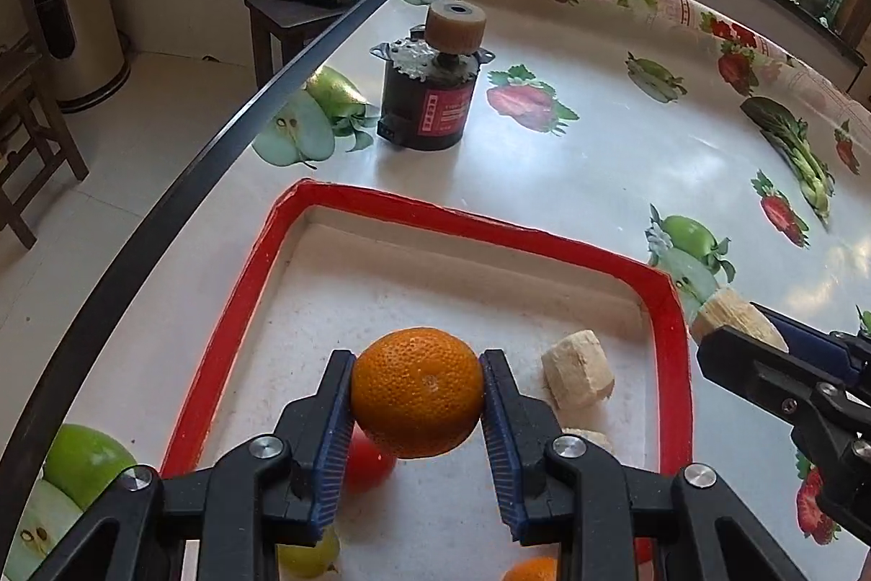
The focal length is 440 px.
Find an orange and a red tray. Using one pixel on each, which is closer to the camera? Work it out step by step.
Orange: pixel (417, 392), depth ≈ 10.0 cm
Red tray: pixel (475, 228), depth ≈ 21.3 cm
Depths: 10.0 < 21.3
Closer to the camera: orange
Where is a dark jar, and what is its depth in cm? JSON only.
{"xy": [431, 93], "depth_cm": 24.5}
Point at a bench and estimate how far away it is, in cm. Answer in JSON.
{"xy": [619, 179], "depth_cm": 29.2}
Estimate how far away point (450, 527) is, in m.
0.15
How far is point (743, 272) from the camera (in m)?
0.26
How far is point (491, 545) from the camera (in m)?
0.15
